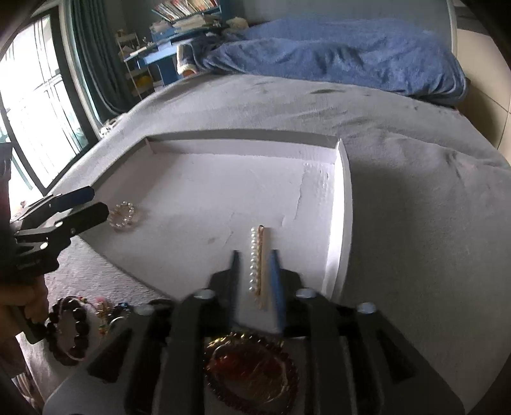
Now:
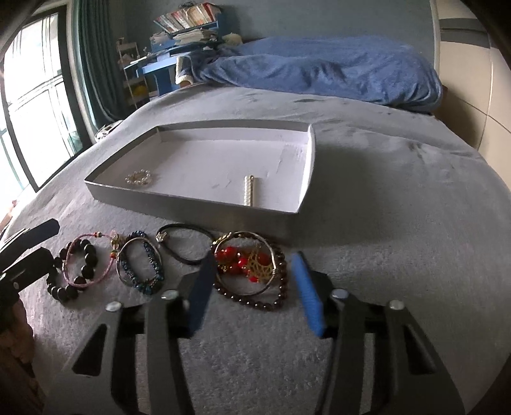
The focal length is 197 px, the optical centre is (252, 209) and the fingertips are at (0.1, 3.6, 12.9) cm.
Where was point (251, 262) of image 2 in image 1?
[256, 376]
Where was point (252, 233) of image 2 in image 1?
[259, 338]
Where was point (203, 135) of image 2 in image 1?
[201, 147]
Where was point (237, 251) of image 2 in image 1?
[239, 360]
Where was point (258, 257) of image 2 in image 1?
[265, 371]
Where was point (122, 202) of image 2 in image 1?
[105, 253]
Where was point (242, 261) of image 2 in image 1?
[245, 373]
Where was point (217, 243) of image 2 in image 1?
[216, 346]
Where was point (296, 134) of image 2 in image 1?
[319, 151]
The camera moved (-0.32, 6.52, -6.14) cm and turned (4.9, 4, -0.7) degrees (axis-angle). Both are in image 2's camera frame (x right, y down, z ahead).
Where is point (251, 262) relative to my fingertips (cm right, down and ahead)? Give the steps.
Match in image 1: (256, 376)
Lens distortion: too large to triangulate
Estimated depth ≈ 13.6 cm
Right of the camera = (x - centre x) · depth / focal length = (251 - 252) · 13.6 / 197 = -0.1 cm
Down from the camera = (y - centre y) · depth / focal length = (262 - 209) · 13.6 / 197 = 3.7 cm
From the fingertips = (right, down, depth) - fingertips = (-0.1, 3.7, 13.6) - (0.1, 3.6, 12.9) = (-0.2, 0.1, 0.7) cm
Between the fingers? maybe
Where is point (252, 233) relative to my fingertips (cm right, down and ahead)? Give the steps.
Match in image 1: (259, 338)
Lens distortion: too large to triangulate
Estimated depth ≈ 15.2 cm
Right of the camera = (x - centre x) · depth / focal length = (252 - 252) · 15.2 / 197 = 0.0 cm
Down from the camera = (y - centre y) · depth / focal length = (233 - 209) · 15.2 / 197 = 1.9 cm
From the fingertips = (right, down, depth) - fingertips = (0.0, 1.9, 15.2) - (0.1, 3.6, 12.9) = (-0.1, -1.7, 2.3) cm
Between the fingers? no
